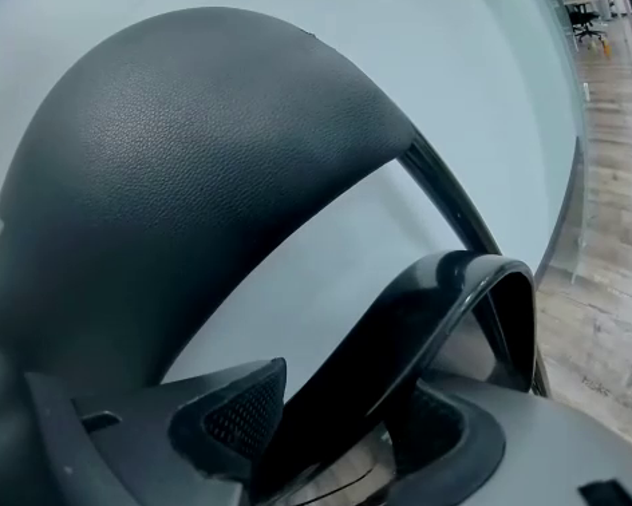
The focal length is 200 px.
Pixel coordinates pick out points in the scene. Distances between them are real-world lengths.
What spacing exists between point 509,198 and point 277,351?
455 millimetres

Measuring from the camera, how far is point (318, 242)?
7.05 inches

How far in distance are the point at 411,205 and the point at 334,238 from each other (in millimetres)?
96

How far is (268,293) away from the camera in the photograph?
0.576 ft

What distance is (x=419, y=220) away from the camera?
207 millimetres

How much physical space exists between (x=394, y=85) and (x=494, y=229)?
0.289 metres

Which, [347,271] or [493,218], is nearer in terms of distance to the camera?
[347,271]

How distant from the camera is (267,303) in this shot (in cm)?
17.7

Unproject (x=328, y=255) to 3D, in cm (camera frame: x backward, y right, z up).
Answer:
(-18.5, 1.2, -0.2)

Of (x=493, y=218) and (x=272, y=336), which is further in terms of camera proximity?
(x=493, y=218)

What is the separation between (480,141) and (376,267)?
24.4 cm

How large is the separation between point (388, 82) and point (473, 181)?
0.580 ft

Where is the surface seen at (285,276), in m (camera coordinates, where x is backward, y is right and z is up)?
(-0.177, -0.027, -0.020)

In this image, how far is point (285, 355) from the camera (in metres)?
0.194

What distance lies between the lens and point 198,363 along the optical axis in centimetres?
16.7

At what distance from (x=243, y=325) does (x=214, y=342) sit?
3.1 cm

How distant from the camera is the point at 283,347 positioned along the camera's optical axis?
19.2cm

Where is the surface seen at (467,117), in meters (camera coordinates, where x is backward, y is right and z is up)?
(-0.199, 0.196, 0.186)

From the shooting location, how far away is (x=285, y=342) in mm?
192

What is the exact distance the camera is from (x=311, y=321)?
0.195 m
